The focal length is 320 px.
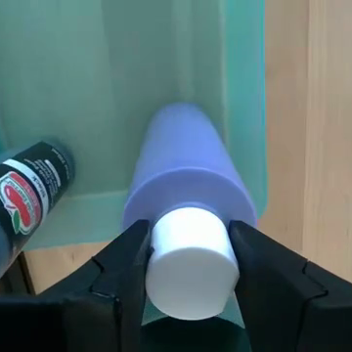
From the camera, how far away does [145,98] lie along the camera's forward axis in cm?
23.0

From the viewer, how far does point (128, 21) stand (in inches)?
8.39

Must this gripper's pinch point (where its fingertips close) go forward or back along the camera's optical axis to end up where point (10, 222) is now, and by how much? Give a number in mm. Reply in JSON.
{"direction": "forward", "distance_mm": 22}

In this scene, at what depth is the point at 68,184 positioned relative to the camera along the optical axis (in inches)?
8.81

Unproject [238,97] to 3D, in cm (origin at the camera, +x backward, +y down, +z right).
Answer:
(-23.4, -5.7, 4.5)

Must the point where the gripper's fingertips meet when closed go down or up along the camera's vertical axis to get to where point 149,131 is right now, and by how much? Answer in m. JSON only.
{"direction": "up", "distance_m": 0.047}

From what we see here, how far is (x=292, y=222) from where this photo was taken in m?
0.27

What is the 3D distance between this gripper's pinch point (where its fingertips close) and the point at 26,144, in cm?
14.7

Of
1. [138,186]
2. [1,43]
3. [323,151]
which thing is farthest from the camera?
[323,151]

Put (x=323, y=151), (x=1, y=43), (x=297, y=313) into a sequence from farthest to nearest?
1. (x=323, y=151)
2. (x=1, y=43)
3. (x=297, y=313)

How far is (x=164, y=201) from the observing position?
10.7 cm

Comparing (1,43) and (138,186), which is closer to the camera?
(138,186)

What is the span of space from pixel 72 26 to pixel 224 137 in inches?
5.21

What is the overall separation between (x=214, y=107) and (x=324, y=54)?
0.09 meters

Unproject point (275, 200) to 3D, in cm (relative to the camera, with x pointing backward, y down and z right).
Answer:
(-26.2, 2.0, 8.0)

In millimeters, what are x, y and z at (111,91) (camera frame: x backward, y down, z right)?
(-226, -61, -46)

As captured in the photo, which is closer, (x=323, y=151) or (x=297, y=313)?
(x=297, y=313)

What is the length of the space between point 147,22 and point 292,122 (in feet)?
0.42

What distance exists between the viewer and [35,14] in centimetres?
20.7

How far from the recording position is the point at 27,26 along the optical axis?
20.8 centimetres

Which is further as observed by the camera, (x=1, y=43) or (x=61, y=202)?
(x=61, y=202)

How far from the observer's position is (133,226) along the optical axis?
9.8cm

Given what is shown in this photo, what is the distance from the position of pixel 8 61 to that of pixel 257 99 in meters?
0.18

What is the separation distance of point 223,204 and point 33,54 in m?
0.18

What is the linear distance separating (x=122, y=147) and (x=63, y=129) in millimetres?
46

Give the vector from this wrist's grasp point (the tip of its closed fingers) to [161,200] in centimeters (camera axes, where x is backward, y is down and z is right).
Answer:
(0.3, -1.2, -0.9)

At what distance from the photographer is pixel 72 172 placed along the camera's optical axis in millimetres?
231
